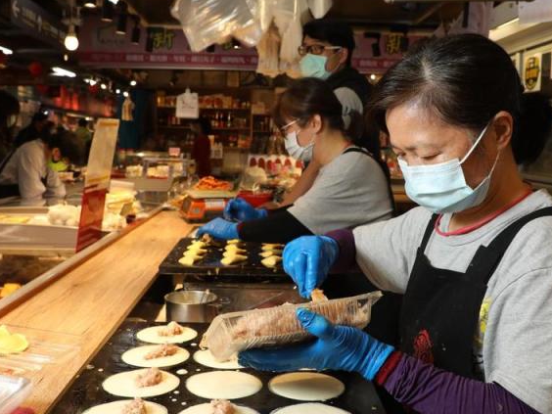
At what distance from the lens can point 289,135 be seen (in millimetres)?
3727

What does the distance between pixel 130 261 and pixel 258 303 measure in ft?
2.84

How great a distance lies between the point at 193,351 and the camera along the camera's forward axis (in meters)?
1.83

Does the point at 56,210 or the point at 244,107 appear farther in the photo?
the point at 244,107

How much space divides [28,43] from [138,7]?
289 cm

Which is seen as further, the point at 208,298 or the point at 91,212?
the point at 91,212

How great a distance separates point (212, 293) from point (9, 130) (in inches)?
197

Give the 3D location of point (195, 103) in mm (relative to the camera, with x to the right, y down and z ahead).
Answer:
(-1236, -1586, 9573)

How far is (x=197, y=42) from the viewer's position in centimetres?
511

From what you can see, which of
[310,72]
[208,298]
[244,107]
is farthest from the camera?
[244,107]

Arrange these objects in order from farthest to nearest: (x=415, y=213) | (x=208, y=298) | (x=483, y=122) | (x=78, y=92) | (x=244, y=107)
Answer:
(x=78, y=92)
(x=244, y=107)
(x=208, y=298)
(x=415, y=213)
(x=483, y=122)

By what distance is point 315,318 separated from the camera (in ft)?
4.41

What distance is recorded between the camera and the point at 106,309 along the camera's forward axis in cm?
224

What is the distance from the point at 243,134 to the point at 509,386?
1319cm

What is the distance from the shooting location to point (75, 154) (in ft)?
32.4

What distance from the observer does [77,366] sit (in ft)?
5.56

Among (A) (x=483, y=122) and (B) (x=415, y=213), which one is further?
(B) (x=415, y=213)

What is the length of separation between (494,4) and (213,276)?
14.0ft

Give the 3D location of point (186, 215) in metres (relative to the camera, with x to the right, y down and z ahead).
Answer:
(-0.65, 0.06, 4.52)

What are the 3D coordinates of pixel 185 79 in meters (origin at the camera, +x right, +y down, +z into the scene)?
(-2.04, -2.87, 14.11)

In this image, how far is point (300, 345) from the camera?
55.4 inches

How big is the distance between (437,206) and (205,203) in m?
3.34

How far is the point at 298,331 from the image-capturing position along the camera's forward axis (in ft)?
4.59
